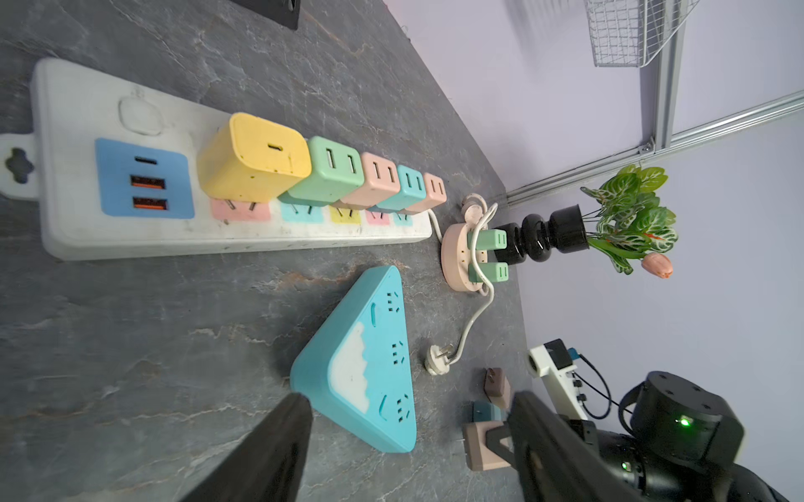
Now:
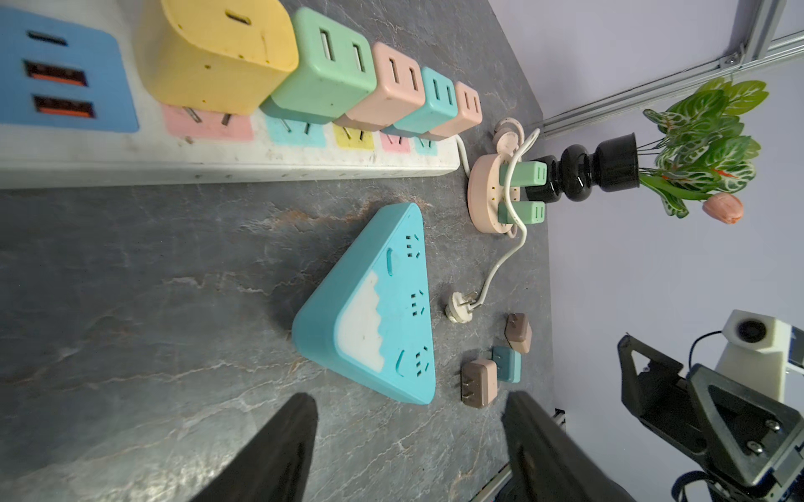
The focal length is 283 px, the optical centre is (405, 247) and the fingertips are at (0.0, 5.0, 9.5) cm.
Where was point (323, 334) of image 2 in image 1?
[318, 374]
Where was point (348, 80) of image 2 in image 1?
[344, 180]
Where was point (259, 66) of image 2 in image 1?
[286, 175]
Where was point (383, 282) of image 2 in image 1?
[368, 332]
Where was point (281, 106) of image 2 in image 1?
[294, 196]
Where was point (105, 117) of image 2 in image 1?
[173, 209]
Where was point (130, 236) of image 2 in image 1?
[168, 295]
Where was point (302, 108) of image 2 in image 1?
[308, 197]
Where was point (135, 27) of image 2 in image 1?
[200, 150]
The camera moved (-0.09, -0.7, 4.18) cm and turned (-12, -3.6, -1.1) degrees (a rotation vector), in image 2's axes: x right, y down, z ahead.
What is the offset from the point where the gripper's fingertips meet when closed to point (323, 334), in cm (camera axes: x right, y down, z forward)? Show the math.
In image 1: (318, 374)
Lens distortion: small, but non-square pixels can throw off triangulation
Estimated depth ≈ 14.2 cm
Right of the camera ≈ -4.1 cm
Down from the camera ≈ 4.1 cm
Offset = (right, down, depth) − fingertips = (-4.1, 4.1, 14.2) − (0.0, 5.0, 9.5) = (-4.1, -0.9, 4.7) cm
Would the fingertips close on that exact spot? no
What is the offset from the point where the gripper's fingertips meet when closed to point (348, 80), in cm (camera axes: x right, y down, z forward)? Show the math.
In image 1: (344, 180)
Lens distortion: small, but non-square pixels can throw off triangulation
Estimated depth ≈ 12.6 cm
Right of the camera ≈ -2.5 cm
Down from the camera ≈ -7.0 cm
Offset = (right, down, depth) − fingertips = (-2.5, -7.0, 12.6) − (0.0, 5.0, 9.5) = (-2.5, -12.0, 3.1) cm
Would the fingertips close on that exact spot? no
